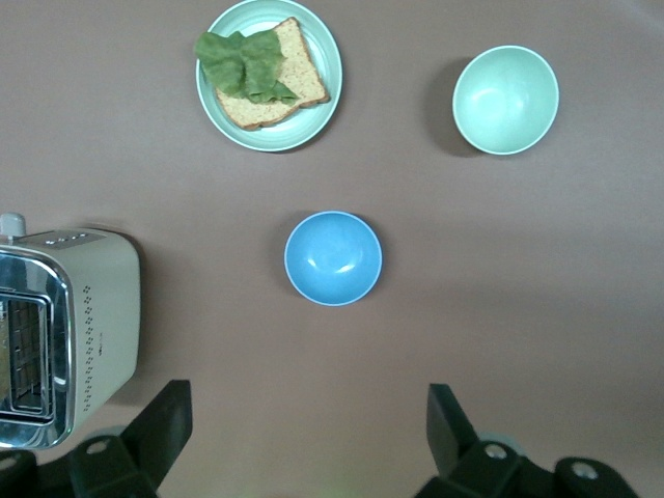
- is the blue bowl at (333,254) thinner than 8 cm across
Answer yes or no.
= no
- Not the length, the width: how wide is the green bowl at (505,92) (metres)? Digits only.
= 0.135
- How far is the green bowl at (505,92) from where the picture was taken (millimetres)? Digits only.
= 555
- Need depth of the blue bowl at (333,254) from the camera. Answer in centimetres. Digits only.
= 60.6
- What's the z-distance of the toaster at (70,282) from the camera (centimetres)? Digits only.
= 45.3
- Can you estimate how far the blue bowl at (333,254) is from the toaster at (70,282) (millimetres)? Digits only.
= 337
